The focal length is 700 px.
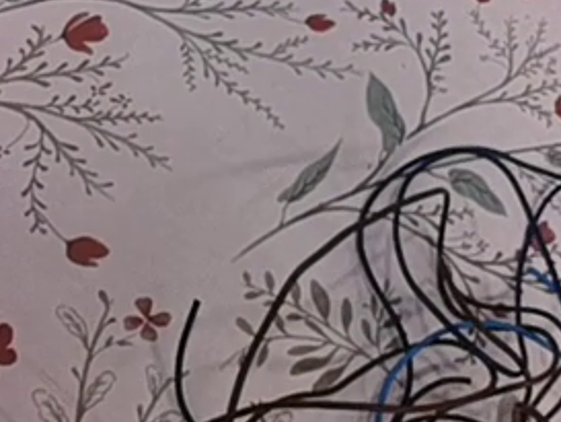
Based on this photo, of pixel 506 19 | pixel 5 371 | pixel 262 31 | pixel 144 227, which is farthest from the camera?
pixel 506 19

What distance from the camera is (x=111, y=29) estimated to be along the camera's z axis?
222 millimetres

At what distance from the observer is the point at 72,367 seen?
0.604 ft

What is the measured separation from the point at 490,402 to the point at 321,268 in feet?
0.21

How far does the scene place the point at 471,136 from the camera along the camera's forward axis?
0.23 metres

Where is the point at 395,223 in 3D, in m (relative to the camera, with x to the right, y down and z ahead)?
(0.034, 0.004, 0.208)

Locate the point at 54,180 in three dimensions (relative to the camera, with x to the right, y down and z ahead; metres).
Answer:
(-0.067, -0.009, 0.201)

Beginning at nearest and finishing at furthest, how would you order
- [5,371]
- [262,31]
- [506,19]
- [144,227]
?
1. [5,371]
2. [144,227]
3. [262,31]
4. [506,19]

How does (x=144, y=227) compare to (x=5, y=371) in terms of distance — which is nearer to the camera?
(x=5, y=371)

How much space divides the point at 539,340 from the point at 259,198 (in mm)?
98

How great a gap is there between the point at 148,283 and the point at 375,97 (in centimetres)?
9.6

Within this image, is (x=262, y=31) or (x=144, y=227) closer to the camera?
(x=144, y=227)

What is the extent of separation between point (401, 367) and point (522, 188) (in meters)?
0.08

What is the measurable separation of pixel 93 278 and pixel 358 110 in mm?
100

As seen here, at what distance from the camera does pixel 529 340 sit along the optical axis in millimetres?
209

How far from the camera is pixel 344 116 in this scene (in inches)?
8.85

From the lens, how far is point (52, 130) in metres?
0.21

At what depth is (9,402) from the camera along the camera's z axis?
17.8 cm

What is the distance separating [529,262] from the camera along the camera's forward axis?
0.22 meters

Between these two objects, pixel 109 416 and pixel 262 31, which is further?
pixel 262 31

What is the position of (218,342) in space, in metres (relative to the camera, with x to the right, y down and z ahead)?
(-0.017, 0.037, 0.194)

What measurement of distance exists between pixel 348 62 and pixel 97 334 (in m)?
0.12

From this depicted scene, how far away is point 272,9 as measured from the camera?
235mm
